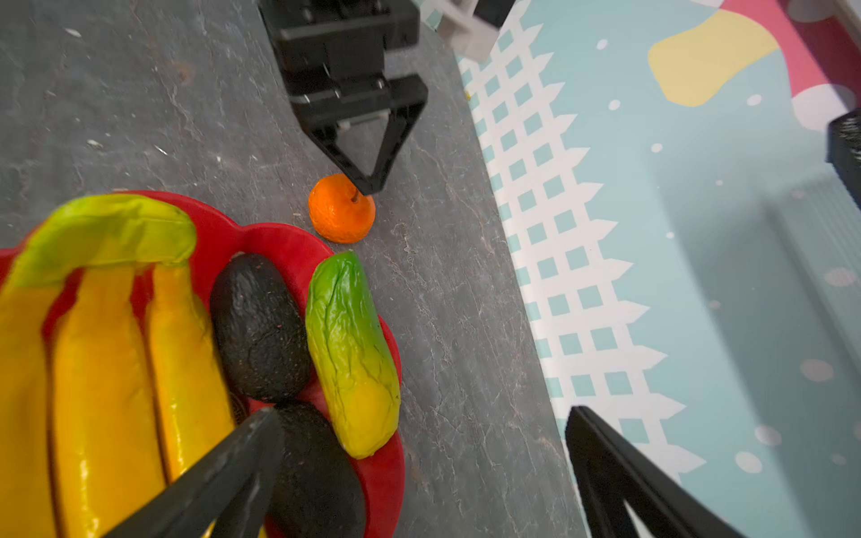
Sliding the avocado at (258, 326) over to the red flower-shaped fruit bowl at (285, 243) would move it in the image in this vertical direction: up.
Distance to the camera of the orange at (342, 211), compared with the avocado: farther.
The avocado is the target; the vertical direction the orange at (342, 211) needs to travel in the image is down.
